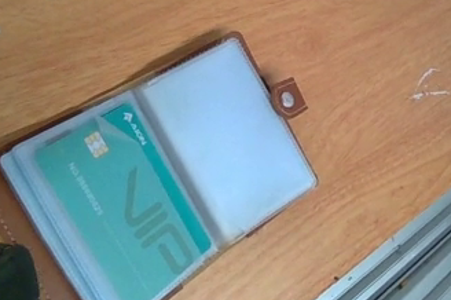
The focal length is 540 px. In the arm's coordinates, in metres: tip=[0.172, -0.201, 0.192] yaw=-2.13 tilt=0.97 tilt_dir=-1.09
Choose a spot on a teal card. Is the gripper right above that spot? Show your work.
Teal card: pixel (123, 197)
Where the gripper would land: (49, 271)
Offset right in the image ≈ 0.028 m
Offset up in the image ≈ 0.034 m
Image right, in the arm's axes = (cos(yaw), sin(yaw)) = (cos(-2.13), sin(-2.13)) = (-0.531, -0.848)
Image up, in the arm's axes = (-sin(yaw), cos(yaw)) = (0.848, -0.531)
Move = offset right × image right + offset up × image up = 0.028 × (-0.531, -0.848) + 0.034 × (0.848, -0.531) = (0.014, -0.042) m
Target = tip + move = (0.172, -0.201) + (0.014, -0.042) = (0.186, -0.243) m
Length of the move = √(0.014² + (-0.042)²) = 0.044 m
Lined up (within 0.02 m)? 0.044 ≥ 0.02, so no
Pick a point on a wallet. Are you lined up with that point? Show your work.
Wallet: pixel (157, 193)
Where the gripper would land: (49, 271)
Offset right in the image ≈ 0.045 m
Offset up in the image ≈ 0.038 m
Image right, in the arm's axes = (cos(yaw), sin(yaw)) = (cos(-2.13), sin(-2.13)) = (-0.531, -0.848)
Image up, in the arm's axes = (-sin(yaw), cos(yaw)) = (0.848, -0.531)
Move = offset right × image right + offset up × image up = 0.045 × (-0.531, -0.848) + 0.038 × (0.848, -0.531) = (0.008, -0.058) m
Target = tip + move = (0.172, -0.201) + (0.008, -0.058) = (0.180, -0.259) m
Length of the move = √(0.008² + (-0.058)²) = 0.059 m
Lined up (within 0.02 m)? 0.059 ≥ 0.02, so no
